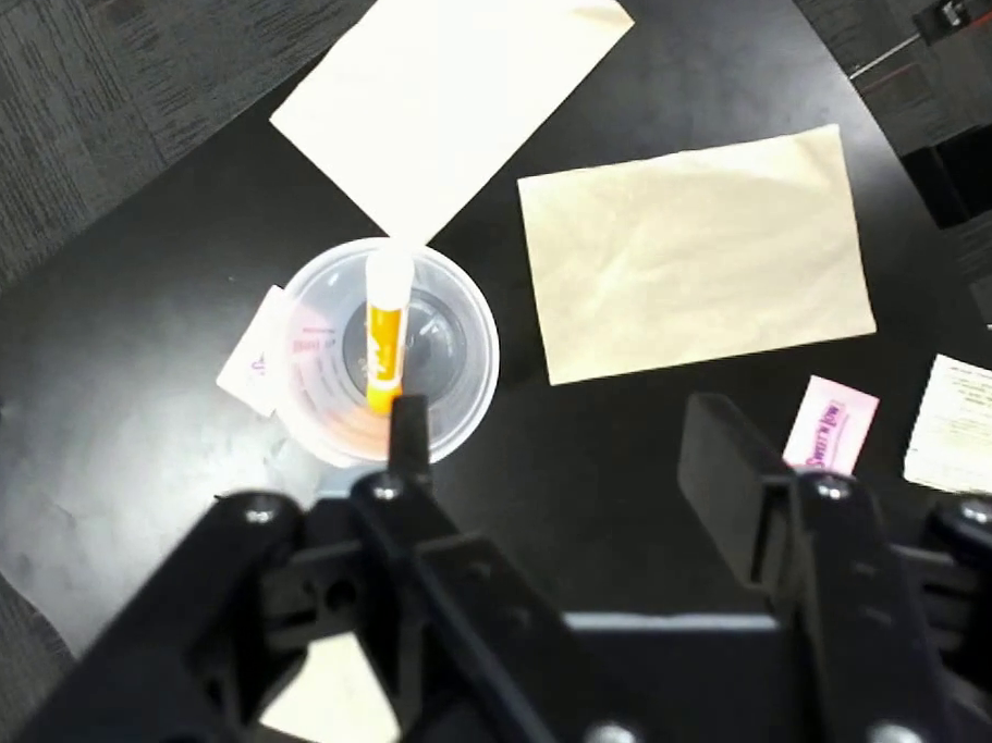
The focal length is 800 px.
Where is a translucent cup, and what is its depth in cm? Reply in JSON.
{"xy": [318, 358], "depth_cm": 35.3}
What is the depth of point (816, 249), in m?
0.403
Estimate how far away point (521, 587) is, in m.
0.093
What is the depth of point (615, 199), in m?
0.409
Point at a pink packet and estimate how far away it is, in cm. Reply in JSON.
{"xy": [835, 407], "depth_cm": 40.5}
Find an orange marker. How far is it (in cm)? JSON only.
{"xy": [390, 260], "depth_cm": 31.3}
